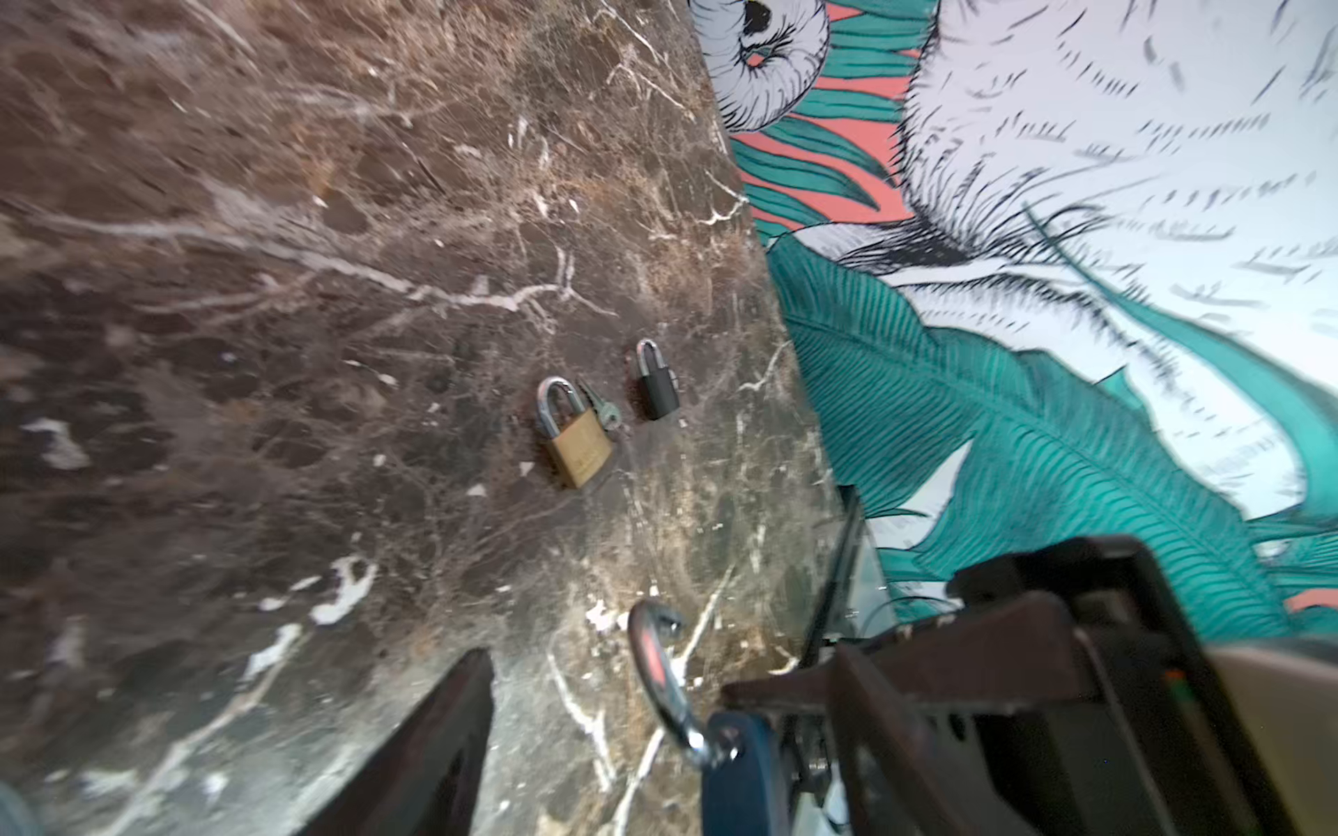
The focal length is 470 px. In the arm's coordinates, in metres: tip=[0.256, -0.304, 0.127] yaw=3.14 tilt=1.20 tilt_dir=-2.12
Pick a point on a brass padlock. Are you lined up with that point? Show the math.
Brass padlock: pixel (575, 448)
Spot straight below the gripper: (374, 667)
Gap right in the image: about 0.071 m
Gap up in the image: about 0.091 m
Image right, in the arm's axes = (cos(yaw), sin(yaw)) = (cos(3.14), sin(3.14)) = (-1.000, 0.002)
Image up, in the arm's axes = (-sin(yaw), cos(yaw)) = (-0.002, -1.000)
Move = gap right * image right + gap up * image up = 0.071 * (-1.000, 0.002) + 0.091 * (-0.002, -1.000) = (-0.071, -0.091) m
Target = tip + move = (0.256, -0.304) + (-0.071, -0.091) = (0.185, -0.395) m
Distance to move = sqrt((-0.071)^2 + (-0.091)^2) = 0.115 m
Lined up (within 0.02 m)? 0.115 >= 0.02, so no
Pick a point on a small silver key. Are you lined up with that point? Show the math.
Small silver key: pixel (607, 413)
Spot straight below the gripper: (374, 667)
Gap right in the image: about 0.099 m
Gap up in the image: about 0.121 m
Image right, in the arm's axes = (cos(yaw), sin(yaw)) = (cos(3.14), sin(3.14)) = (-1.000, 0.002)
Image up, in the arm's axes = (-sin(yaw), cos(yaw)) = (-0.002, -1.000)
Move = gap right * image right + gap up * image up = 0.099 * (-1.000, 0.002) + 0.121 * (-0.002, -1.000) = (-0.099, -0.121) m
Target = tip + move = (0.256, -0.304) + (-0.099, -0.121) = (0.157, -0.425) m
Distance to move = sqrt((-0.099)^2 + (-0.121)^2) = 0.156 m
Lined up (within 0.02 m)? 0.156 >= 0.02, so no
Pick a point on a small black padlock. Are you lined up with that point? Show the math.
Small black padlock: pixel (657, 391)
Spot straight below the gripper: (374, 667)
Gap right in the image: about 0.138 m
Gap up in the image: about 0.148 m
Image right, in the arm's axes = (cos(yaw), sin(yaw)) = (cos(3.14), sin(3.14)) = (-1.000, 0.002)
Image up, in the arm's axes = (-sin(yaw), cos(yaw)) = (-0.002, -1.000)
Move = gap right * image right + gap up * image up = 0.138 * (-1.000, 0.002) + 0.148 * (-0.002, -1.000) = (-0.138, -0.148) m
Target = tip + move = (0.256, -0.304) + (-0.138, -0.148) = (0.118, -0.452) m
Distance to move = sqrt((-0.138)^2 + (-0.148)^2) = 0.202 m
Lined up (within 0.02 m)? 0.202 >= 0.02, so no
